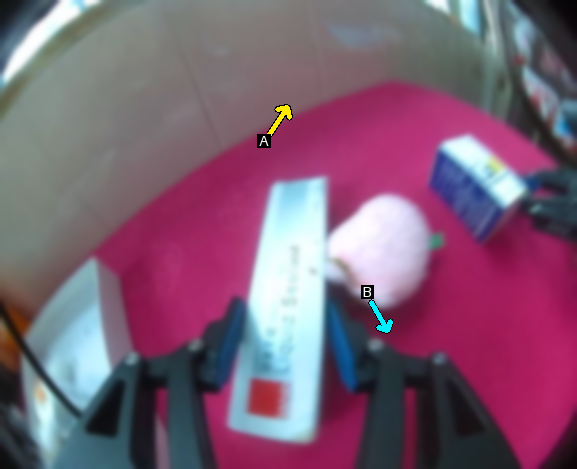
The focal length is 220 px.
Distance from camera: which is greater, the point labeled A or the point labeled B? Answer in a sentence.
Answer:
Between the point labeled A and the point labeled B, the greater distance from the camera belongs to the point labeled A.
